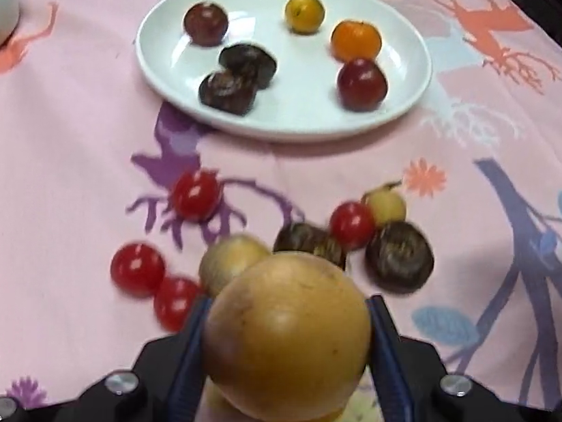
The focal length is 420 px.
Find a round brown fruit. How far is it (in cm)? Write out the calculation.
Position in the image: (361, 85)
Edge pixels: (337, 85), (387, 85)
Size in pixels = 387 - 337 = 50 px
True size ≈ 3.8 cm
Depth = focal length * true size / size in pixels = 420 * 3.8 / 50 = 31.9 cm
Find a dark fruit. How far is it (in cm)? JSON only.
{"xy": [399, 254], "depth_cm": 23.0}
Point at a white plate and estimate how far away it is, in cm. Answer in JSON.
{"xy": [301, 106], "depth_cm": 32.3}
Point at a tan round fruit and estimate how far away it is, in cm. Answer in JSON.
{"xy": [286, 341], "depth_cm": 9.0}
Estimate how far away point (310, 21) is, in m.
0.371
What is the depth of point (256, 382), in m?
0.089
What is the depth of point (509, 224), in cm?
27.8
